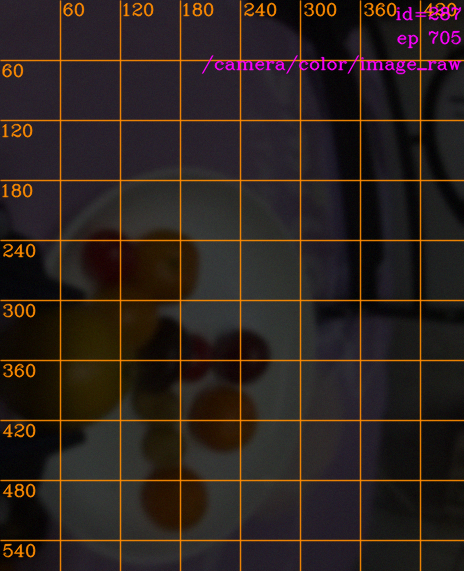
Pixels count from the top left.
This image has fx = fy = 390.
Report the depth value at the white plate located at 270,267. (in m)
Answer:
0.307
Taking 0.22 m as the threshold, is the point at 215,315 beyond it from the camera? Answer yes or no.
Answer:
Yes.
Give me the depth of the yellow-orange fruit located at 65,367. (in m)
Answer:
0.089
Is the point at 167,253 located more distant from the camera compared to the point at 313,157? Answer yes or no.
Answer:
No.
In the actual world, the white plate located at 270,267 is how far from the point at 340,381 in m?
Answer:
0.183
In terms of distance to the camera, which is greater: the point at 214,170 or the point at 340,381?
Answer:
point at 340,381
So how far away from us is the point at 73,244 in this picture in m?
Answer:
0.179
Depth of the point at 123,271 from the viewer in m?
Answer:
0.190
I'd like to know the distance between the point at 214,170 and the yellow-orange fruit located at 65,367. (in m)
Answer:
0.223
